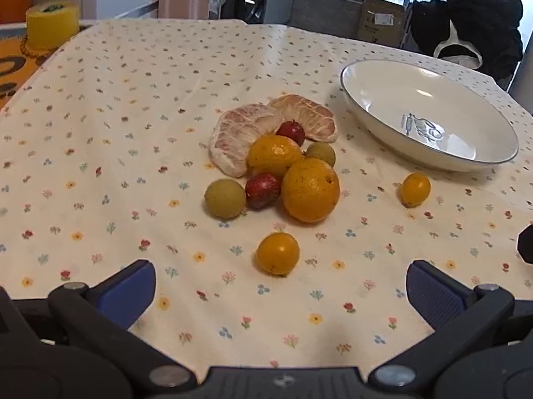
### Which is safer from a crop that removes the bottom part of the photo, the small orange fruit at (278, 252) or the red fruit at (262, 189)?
the red fruit

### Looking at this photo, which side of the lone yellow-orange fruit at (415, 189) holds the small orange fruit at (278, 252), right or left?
left

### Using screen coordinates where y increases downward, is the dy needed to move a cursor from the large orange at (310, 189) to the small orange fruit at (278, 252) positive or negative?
positive

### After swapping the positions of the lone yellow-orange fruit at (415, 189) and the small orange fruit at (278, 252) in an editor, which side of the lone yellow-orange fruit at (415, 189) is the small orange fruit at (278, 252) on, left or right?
right

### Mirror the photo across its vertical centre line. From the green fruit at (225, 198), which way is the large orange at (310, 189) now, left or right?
left

